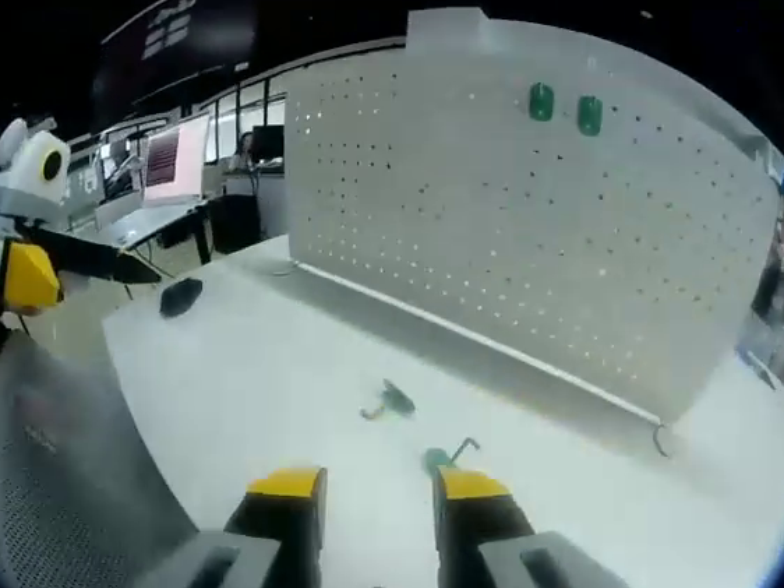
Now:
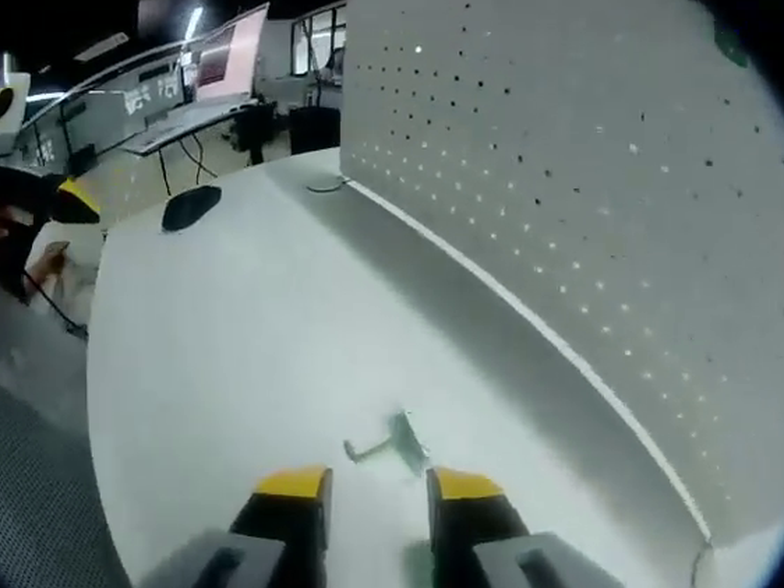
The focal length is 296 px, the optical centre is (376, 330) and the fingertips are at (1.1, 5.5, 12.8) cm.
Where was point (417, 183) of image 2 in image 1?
[354, 257]
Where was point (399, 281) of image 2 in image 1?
[361, 325]
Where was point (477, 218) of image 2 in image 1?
[411, 276]
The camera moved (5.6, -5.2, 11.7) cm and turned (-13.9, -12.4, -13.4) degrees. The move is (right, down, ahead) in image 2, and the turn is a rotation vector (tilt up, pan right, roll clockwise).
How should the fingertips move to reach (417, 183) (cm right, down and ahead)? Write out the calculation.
Same point in image 1: (354, 257)
Lens distortion: too large to triangulate
Depth ~ 28.3 cm
Right of the camera ~ 4.4 cm
Down from the camera ~ -15.5 cm
Offset = (right, down, depth) - fingertips = (4.4, -15.5, 28.3) - (1.1, 5.5, 12.8) = (3.3, -21.0, 15.5) cm
Between the fingers? no
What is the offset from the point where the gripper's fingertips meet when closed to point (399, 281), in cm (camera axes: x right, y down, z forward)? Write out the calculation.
Same point in image 1: (361, 325)
Lens distortion: small
Without the rotation = (361, 325) rotated by (13.9, 12.4, 13.4) degrees = (436, 255)
Parallax in x = 436 - 399 = 37 px
Pixels from centre = 436 - 376 = 60 px
Depth = (focal length * move right - pixels from centre * move ahead) / parallax = (296 * 5.6 - 60 * 11.7) / 37 = (1657.6 - 702) / 37 = 955.6 / 37 = 25.8 cm
Right of the camera = (x - centre x) * depth / focal length = (399 - 376) * 25.8 / 296 = 2.0 cm
Down from the camera = (y - centre y) * depth / focal length = (281 - 330) * 25.8 / 296 = -4.3 cm
Offset = (right, down, depth) - fingertips = (2.0, -4.3, 25.8) - (1.1, 5.5, 12.8) = (0.9, -9.8, 13.0) cm
Between the fingers? no
